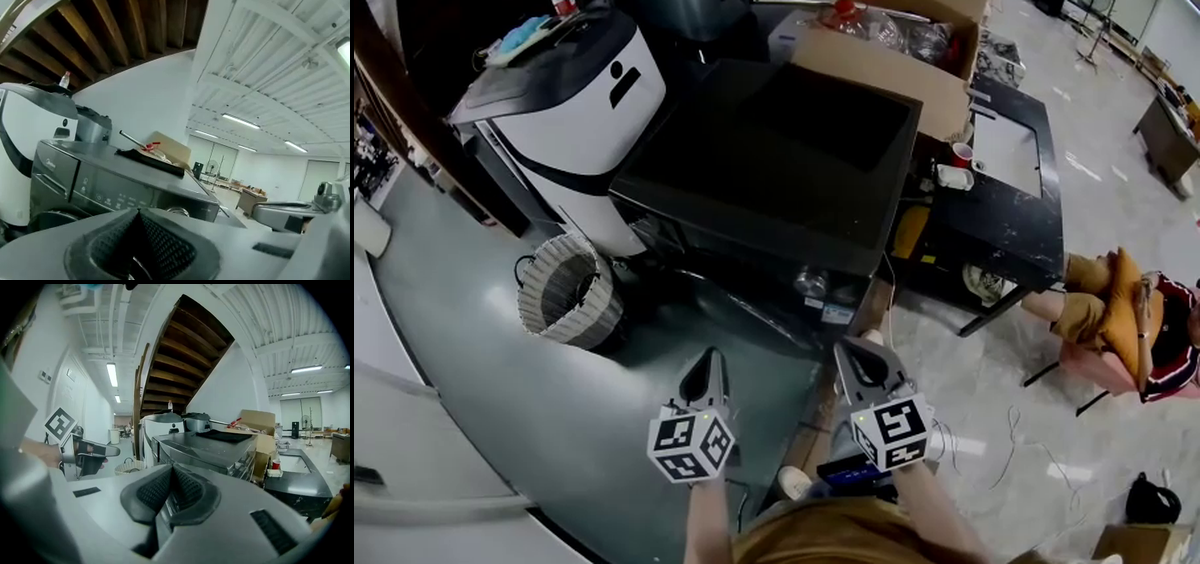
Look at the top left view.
Q: For this photo, is the dark round door @ [55, 218] or the point at [161, 128] closer to the camera?
(1) the point at [161, 128] (2) the dark round door @ [55, 218]
A: (2)
Q: How far away from the viewer does the control panel @ [106, 188] sit?
(1) 1.02 meters (2) 0.53 meters (3) 0.27 meters
A: (3)
Q: Which is closer to where the photo was taken from, the point at [227, 130] or the point at [83, 36]?
(1) the point at [227, 130] (2) the point at [83, 36]
A: (2)
Q: I'd like to know the distance between the dark round door @ [55, 218] and the control panel @ [106, 188].
(1) 0.43 meters (2) 0.21 meters (3) 0.91 meters (4) 0.10 meters
A: (2)
